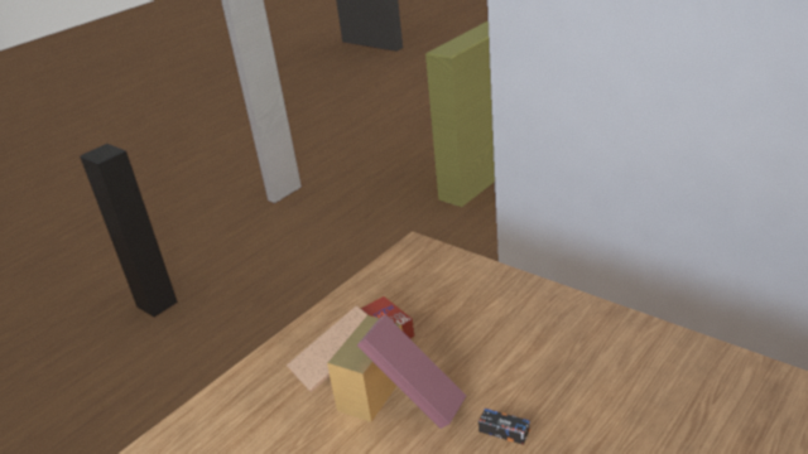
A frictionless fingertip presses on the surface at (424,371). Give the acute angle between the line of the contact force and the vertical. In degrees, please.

44

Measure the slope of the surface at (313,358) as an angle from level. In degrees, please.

17

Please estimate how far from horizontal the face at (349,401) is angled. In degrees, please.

90

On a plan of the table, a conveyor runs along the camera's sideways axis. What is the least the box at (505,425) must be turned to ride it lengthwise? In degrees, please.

26

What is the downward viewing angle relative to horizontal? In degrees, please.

32

